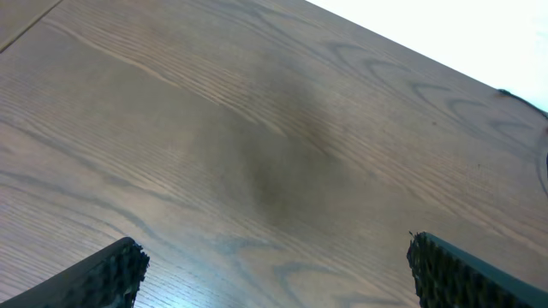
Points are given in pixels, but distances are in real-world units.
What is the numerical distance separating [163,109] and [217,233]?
0.774 ft

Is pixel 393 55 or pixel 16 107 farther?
pixel 393 55

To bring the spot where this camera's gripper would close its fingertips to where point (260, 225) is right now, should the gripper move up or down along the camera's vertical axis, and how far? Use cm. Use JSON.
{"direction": "down", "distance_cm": 8.0}

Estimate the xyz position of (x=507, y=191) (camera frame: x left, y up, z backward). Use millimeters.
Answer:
(-458, -73, -544)

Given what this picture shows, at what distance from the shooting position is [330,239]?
455mm

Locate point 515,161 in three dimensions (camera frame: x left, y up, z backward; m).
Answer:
(-0.502, -0.014, -0.574)

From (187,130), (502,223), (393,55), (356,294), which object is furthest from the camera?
(393,55)

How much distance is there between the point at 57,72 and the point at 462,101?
2.647 ft

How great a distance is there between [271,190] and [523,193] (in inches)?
19.94

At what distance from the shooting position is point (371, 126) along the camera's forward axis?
0.547 meters

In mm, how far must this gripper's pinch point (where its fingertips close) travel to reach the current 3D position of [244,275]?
354

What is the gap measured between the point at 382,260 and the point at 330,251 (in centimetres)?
9.0

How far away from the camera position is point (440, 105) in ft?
1.952

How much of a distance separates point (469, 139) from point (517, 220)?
17.5 cm

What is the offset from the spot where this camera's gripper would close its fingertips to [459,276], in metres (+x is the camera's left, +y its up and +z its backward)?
(-0.048, 0.003, 0.025)

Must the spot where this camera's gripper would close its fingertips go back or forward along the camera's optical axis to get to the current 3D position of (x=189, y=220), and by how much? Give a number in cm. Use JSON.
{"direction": "forward", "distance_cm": 33.5}

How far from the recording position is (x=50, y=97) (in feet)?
1.522

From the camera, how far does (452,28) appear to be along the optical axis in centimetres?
57.1

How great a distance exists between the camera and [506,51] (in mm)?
566

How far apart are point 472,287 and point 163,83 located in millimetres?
534

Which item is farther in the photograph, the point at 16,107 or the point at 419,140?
the point at 419,140

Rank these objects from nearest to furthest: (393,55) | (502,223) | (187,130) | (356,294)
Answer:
(356,294)
(187,130)
(502,223)
(393,55)

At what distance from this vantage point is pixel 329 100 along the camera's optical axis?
0.553 metres

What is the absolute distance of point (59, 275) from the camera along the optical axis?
0.065 m

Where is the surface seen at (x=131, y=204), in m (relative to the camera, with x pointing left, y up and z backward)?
(0.221, -0.077, -0.424)

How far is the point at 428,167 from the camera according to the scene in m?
0.534
